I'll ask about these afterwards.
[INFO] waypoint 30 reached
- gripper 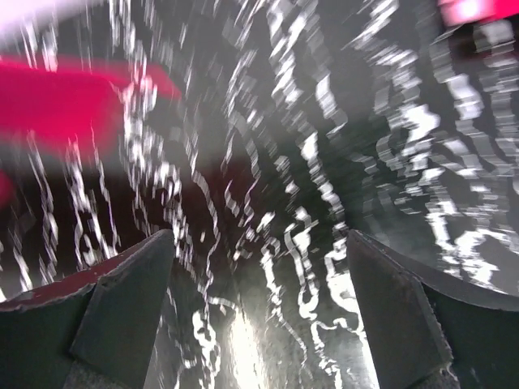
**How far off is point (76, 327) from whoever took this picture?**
Approx. 7.3 centimeters.

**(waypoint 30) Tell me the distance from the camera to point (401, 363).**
Approx. 9.3 centimeters.

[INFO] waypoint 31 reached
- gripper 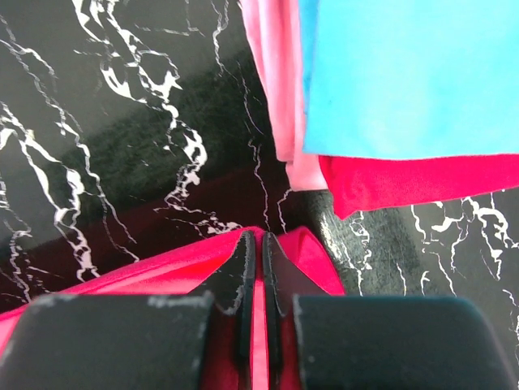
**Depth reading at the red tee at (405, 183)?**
Approx. 17.3 centimeters.

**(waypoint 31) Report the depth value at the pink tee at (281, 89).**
Approx. 19.0 centimeters.

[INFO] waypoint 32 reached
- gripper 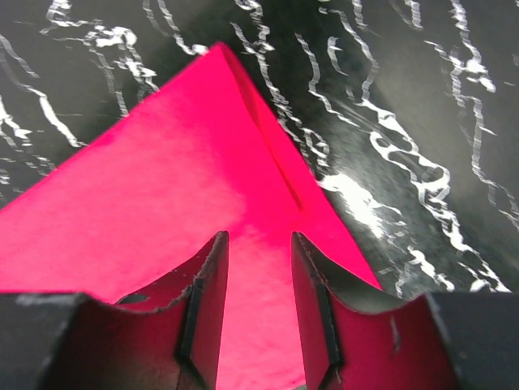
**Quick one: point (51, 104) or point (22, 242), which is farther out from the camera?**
Point (22, 242).

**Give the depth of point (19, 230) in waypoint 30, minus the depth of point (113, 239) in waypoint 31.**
18.3 centimeters.

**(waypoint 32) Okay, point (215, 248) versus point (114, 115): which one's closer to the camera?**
Point (215, 248).

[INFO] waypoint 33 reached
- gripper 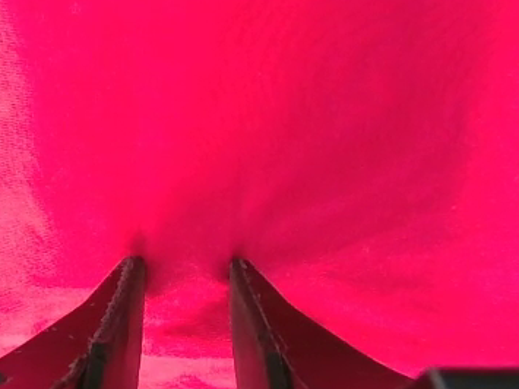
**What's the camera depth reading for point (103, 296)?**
Approx. 11.0 centimeters.

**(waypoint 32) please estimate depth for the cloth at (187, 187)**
Approx. 27.9 centimeters.

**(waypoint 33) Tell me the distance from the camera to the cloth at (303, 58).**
Approx. 12.1 centimeters.

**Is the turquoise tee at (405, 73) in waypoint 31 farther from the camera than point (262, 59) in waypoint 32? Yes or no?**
No.

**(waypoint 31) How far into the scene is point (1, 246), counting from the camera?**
Approx. 28.1 centimeters.

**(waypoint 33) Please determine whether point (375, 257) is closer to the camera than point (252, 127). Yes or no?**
No.

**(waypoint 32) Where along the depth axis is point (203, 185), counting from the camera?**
Approx. 27.6 centimeters.

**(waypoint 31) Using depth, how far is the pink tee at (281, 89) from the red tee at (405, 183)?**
Approx. 9.0 centimeters.

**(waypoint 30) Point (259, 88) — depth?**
Approx. 40.4 centimeters.

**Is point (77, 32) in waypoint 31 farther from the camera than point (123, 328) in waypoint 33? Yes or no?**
Yes.

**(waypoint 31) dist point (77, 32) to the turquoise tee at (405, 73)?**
Approx. 22.7 centimeters.

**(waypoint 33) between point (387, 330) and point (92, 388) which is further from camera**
Point (387, 330).

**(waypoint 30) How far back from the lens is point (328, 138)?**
Approx. 37.5 centimeters.

